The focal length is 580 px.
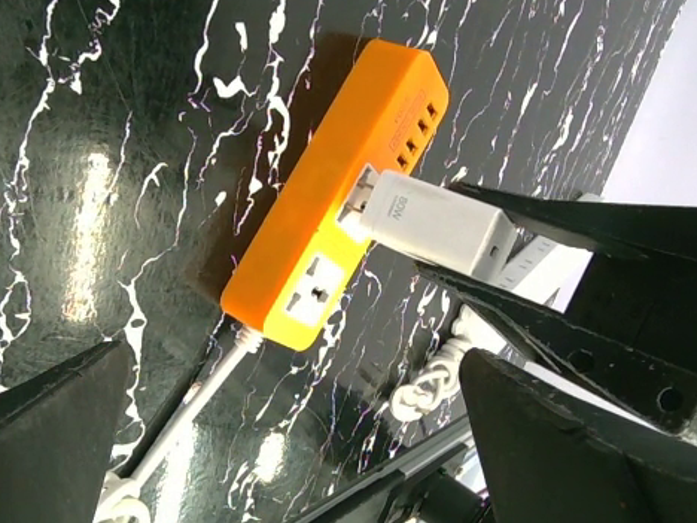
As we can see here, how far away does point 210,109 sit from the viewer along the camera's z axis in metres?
0.23

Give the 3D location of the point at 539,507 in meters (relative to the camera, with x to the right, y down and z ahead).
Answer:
(0.033, 0.043, 0.103)

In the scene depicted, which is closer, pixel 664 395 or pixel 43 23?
pixel 43 23

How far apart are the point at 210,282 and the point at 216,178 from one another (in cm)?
5.2

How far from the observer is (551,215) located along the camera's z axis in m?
0.24

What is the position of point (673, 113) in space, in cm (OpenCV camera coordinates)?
(43.1, -19.5, 81.0)

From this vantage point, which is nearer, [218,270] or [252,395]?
[218,270]

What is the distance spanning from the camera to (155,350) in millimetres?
261

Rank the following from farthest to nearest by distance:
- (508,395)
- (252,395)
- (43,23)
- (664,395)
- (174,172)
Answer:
(252,395) → (174,172) → (664,395) → (43,23) → (508,395)

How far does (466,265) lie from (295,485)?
0.27 m

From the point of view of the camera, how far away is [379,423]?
1.694ft

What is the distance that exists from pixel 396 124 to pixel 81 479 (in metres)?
0.23

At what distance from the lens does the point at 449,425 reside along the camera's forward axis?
0.70 m

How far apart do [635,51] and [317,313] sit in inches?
22.36

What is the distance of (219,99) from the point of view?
0.23 meters

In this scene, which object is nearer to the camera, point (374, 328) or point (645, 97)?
point (374, 328)

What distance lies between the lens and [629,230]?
0.22 m

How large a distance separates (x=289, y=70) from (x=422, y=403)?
344 mm

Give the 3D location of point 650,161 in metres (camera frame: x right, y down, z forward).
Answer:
(0.409, -0.135, 0.826)

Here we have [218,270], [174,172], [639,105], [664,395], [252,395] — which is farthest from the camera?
[639,105]

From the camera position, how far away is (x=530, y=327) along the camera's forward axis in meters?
0.23

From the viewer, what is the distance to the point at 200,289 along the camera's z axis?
26.9 cm
